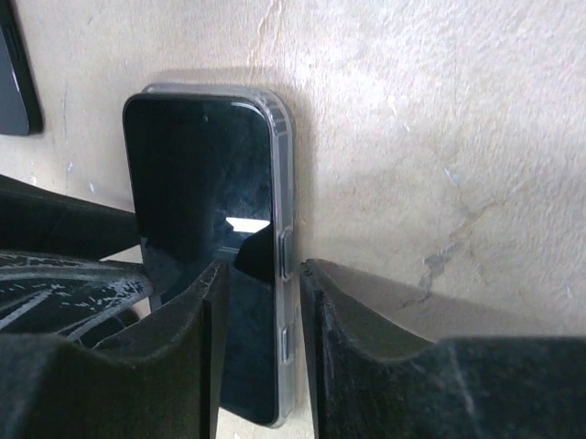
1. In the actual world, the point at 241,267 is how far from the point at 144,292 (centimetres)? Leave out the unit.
4.0
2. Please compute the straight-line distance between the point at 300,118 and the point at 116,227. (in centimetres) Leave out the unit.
9.8
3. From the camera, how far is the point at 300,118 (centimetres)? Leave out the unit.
13.4
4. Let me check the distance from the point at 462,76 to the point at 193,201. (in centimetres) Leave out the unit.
9.8
